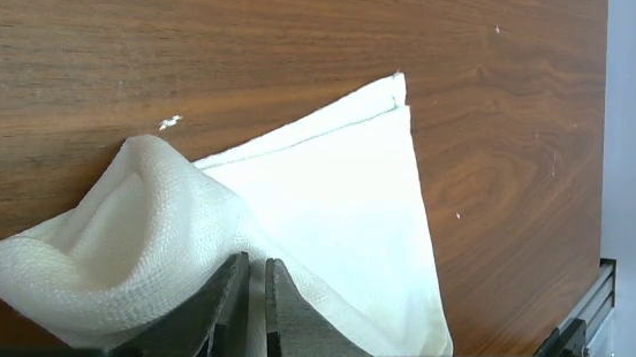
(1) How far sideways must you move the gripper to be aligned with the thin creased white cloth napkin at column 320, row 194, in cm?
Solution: right: 2.5 cm
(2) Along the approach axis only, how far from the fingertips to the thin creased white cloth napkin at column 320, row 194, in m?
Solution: 0.046 m
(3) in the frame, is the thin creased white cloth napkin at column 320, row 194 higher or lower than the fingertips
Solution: higher
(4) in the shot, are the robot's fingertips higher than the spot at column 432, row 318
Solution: yes
